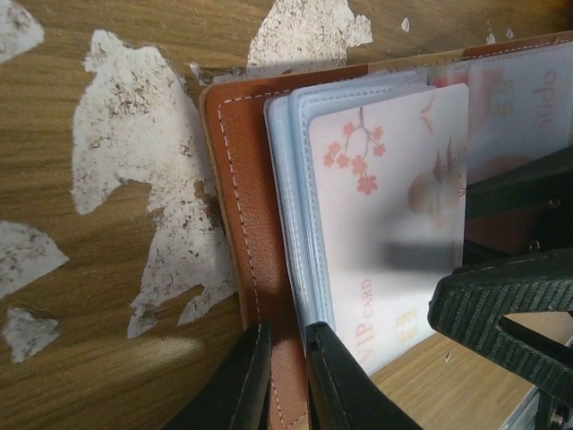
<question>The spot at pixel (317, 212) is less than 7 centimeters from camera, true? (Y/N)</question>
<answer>N</answer>
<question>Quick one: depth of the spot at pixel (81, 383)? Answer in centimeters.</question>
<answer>About 7.2 centimeters</answer>
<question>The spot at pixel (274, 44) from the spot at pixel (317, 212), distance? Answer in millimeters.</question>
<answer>About 43 millimeters</answer>
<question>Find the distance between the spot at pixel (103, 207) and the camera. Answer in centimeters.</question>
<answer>About 6.9 centimeters</answer>
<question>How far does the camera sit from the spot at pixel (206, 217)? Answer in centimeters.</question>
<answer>About 8.3 centimeters</answer>
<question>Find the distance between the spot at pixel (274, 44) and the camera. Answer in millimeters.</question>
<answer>About 87 millimeters</answer>
